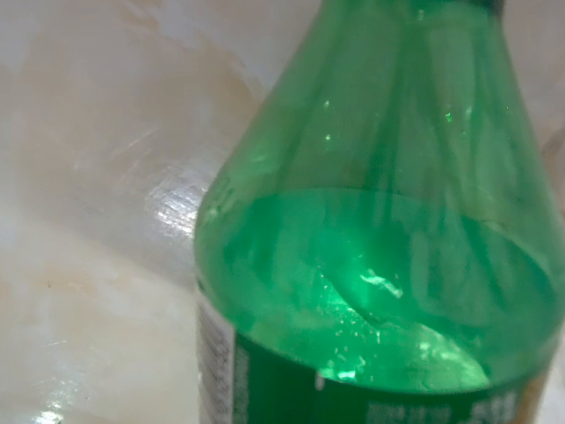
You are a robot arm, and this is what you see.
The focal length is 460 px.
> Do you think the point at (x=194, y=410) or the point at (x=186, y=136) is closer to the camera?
the point at (x=186, y=136)
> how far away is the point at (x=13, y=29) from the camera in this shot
10.5 centimeters
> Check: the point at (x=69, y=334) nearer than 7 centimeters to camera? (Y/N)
N
